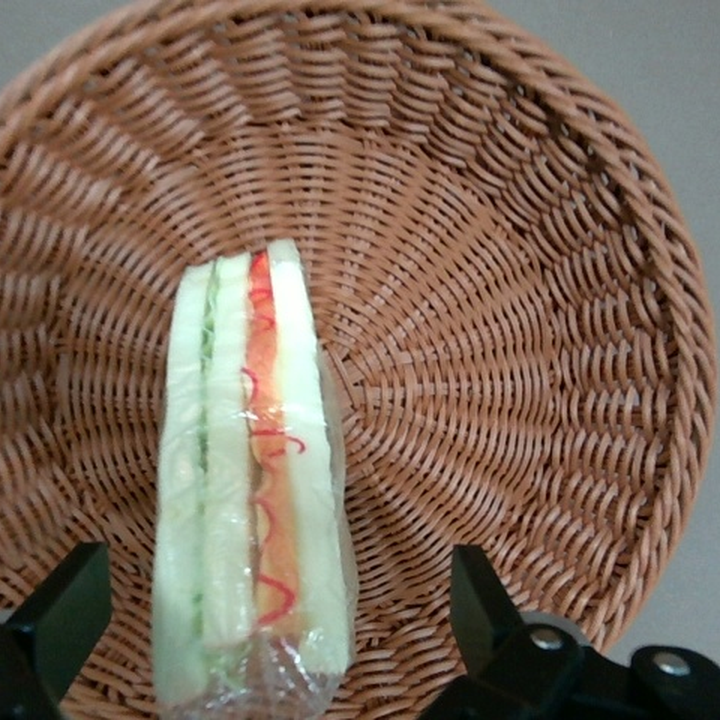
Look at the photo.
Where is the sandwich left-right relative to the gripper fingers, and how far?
10 millimetres left
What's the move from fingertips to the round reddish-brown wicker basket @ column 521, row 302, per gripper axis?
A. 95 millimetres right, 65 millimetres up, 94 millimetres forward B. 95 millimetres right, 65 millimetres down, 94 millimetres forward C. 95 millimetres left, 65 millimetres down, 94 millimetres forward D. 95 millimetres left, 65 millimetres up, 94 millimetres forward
A
